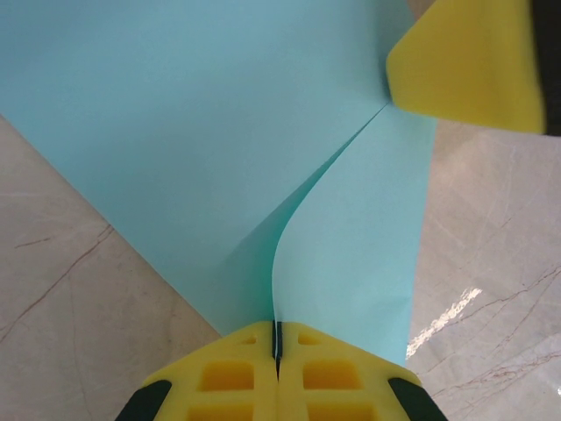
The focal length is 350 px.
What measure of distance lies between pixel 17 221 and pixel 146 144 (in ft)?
0.104

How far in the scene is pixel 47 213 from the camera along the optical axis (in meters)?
0.074

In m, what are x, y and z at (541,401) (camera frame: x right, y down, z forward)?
(0.105, 0.075, 0.135)

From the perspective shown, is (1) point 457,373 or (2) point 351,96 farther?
(1) point 457,373

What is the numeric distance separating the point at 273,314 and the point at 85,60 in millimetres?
75

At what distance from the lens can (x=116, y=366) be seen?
83 mm

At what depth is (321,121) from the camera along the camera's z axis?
90 millimetres

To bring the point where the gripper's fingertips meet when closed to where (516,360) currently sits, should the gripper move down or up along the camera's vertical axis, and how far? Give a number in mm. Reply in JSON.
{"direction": "down", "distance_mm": 20}

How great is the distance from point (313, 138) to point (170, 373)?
6.4 centimetres

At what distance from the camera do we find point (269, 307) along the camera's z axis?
0.093 m

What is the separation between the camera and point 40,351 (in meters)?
0.078

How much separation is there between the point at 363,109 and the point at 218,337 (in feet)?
0.237

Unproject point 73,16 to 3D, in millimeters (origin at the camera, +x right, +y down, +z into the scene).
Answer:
(-42, -41, 71)

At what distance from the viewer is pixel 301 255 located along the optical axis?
94 mm

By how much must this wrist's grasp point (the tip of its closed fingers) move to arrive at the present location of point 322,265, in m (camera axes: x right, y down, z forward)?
(0.012, -0.020, 0.003)

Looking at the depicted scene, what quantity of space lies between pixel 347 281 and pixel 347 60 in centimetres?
6.1

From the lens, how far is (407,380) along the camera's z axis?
2.41 inches

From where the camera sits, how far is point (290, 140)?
0.291 feet

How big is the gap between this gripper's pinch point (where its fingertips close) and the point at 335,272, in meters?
0.025

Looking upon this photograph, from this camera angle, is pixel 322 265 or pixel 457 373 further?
pixel 457 373

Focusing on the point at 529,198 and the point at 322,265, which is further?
the point at 529,198

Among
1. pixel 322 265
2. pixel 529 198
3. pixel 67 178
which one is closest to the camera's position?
pixel 67 178

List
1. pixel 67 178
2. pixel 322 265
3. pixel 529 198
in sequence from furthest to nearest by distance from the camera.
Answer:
pixel 529 198 > pixel 322 265 > pixel 67 178

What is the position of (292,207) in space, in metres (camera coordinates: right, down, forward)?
(0.004, -0.001, 0.091)

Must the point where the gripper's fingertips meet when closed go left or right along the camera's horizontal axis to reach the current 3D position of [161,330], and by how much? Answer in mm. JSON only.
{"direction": "left", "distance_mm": 29}

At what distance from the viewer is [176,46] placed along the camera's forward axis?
0.078 m
